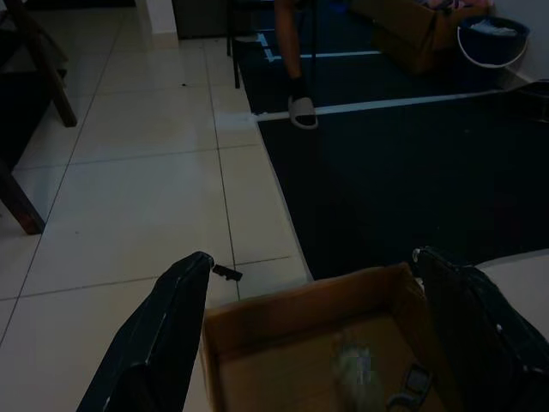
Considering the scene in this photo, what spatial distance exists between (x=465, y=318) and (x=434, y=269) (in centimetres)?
2.0

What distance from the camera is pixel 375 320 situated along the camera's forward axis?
2.675 feet

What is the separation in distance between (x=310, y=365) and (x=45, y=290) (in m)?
0.669

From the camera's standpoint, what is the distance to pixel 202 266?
99 millimetres

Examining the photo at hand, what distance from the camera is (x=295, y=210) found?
1061 millimetres

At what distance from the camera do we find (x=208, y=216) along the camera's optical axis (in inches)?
41.04

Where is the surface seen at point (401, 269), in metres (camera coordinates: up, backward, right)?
(-0.130, -0.720, 0.257)

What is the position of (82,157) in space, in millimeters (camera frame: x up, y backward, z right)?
(171, -1214, -678)

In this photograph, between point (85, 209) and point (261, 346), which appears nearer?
point (261, 346)

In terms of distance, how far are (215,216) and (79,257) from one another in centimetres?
37.9

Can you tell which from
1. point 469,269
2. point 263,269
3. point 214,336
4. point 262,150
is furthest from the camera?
point 262,150

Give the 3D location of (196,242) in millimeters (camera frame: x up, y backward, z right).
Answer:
(-101, -976, -223)

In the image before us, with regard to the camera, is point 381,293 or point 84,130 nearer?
point 381,293

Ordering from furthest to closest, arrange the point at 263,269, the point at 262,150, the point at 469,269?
the point at 262,150 → the point at 263,269 → the point at 469,269

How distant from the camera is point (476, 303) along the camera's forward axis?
0.260 feet

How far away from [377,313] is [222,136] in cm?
84.7

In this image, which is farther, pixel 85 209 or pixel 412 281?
pixel 85 209

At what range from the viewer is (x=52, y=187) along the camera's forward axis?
1107 mm

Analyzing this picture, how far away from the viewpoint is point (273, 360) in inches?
29.45

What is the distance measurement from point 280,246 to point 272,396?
15.19 inches

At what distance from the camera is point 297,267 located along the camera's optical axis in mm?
928

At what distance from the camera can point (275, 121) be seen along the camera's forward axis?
1394 mm

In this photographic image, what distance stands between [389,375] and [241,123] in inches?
40.30
